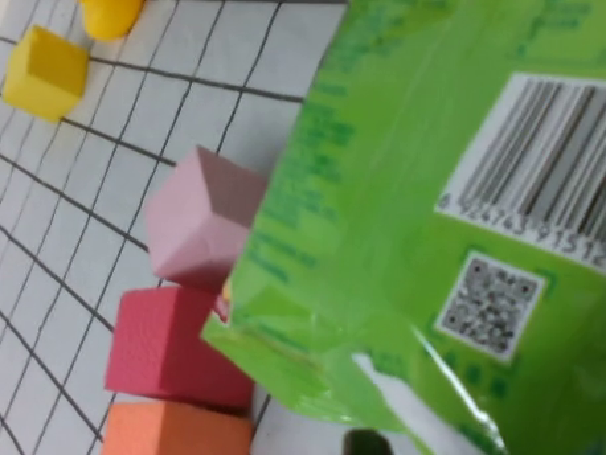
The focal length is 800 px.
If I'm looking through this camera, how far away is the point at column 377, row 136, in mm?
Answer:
153 mm
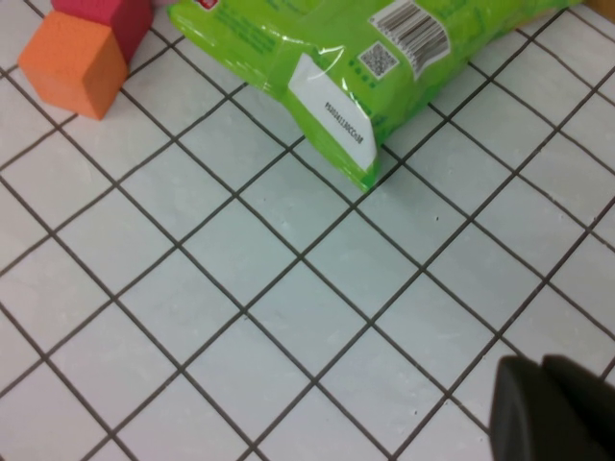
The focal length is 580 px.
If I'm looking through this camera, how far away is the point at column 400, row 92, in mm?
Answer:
258 mm
